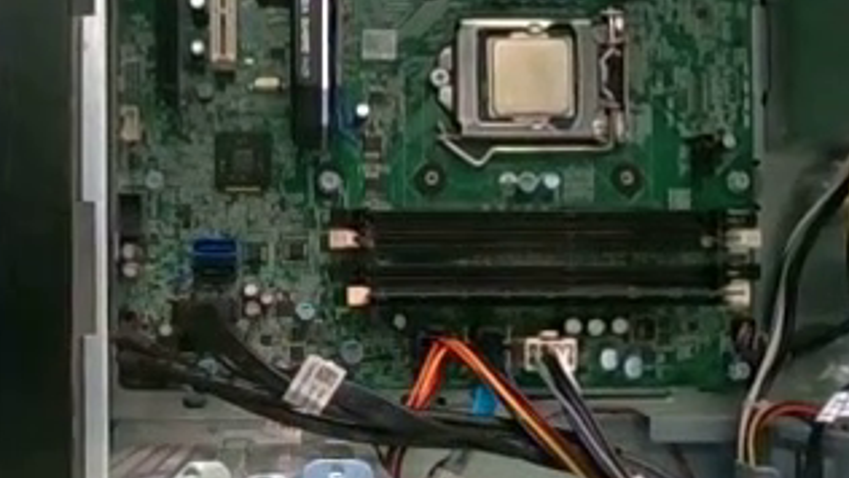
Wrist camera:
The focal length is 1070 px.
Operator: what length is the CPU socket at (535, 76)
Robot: 2.9 in
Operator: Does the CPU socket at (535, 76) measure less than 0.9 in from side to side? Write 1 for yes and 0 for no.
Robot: 0
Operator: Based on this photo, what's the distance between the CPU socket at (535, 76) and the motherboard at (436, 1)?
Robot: 1.9 in
